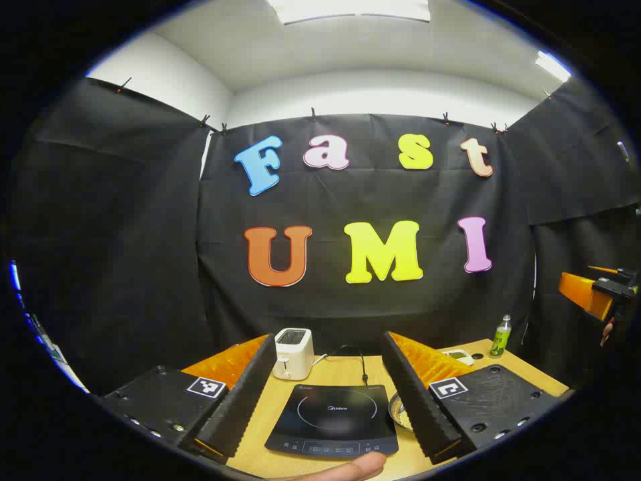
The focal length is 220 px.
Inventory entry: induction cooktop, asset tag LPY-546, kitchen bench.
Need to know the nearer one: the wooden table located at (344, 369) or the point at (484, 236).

Pretty sure it's the wooden table located at (344, 369).

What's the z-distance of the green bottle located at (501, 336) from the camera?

About 18.7 inches.

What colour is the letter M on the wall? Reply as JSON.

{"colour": "yellow"}

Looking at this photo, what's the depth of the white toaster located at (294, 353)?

Close to 22.3 inches.

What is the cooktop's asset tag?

LPY-546

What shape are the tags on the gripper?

The tags are square.

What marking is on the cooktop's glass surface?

It has a thin, light circular outline with a brand name inside it.

